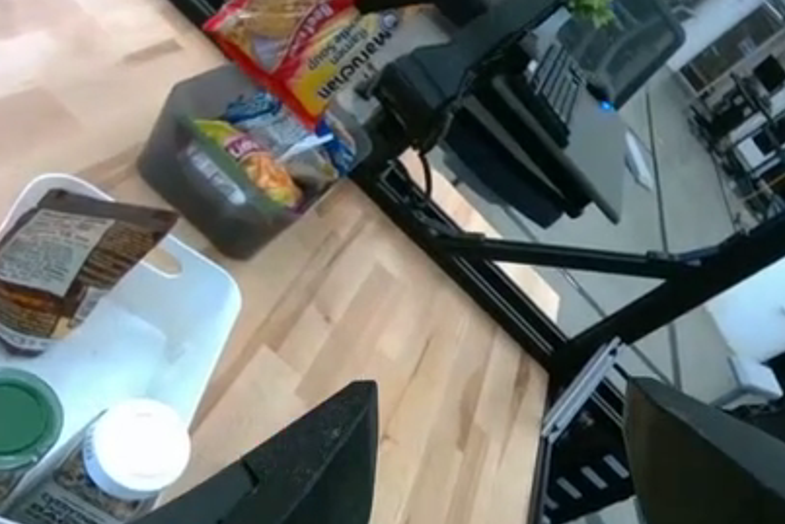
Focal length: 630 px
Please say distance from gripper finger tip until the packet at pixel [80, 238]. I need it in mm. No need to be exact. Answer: 325 mm
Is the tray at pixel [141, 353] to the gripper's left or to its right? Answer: left
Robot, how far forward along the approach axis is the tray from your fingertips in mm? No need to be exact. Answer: 296 mm
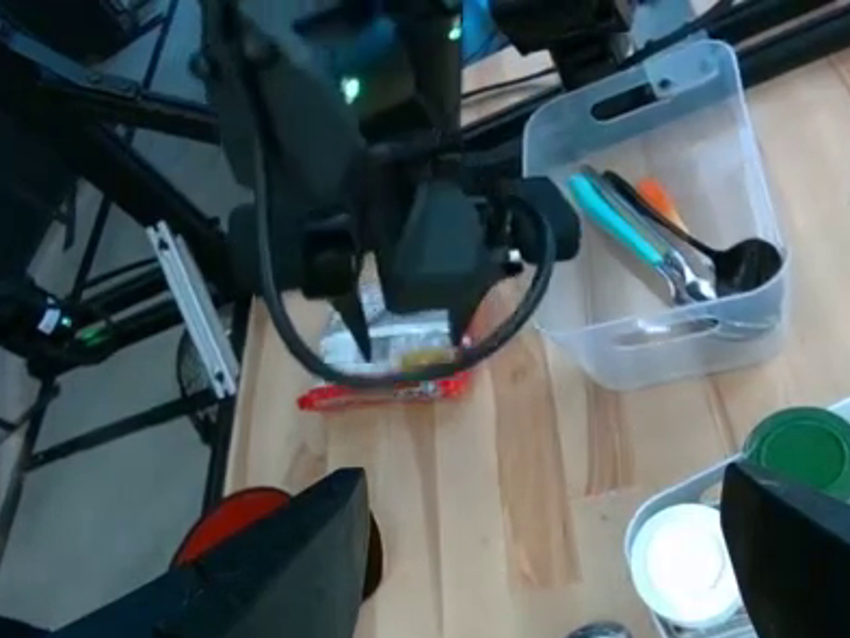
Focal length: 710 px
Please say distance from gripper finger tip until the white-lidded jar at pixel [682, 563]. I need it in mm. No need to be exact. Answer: 169 mm
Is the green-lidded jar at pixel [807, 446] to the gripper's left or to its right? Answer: right
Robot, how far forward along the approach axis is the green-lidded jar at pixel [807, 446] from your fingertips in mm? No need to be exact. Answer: 141 mm
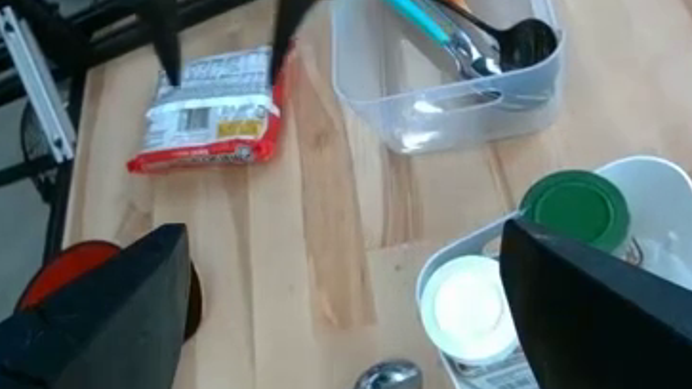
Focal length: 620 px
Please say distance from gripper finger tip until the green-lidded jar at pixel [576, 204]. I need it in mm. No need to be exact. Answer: 186 mm
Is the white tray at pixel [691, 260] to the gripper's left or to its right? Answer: right
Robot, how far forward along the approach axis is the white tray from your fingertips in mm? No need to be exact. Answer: 176 mm
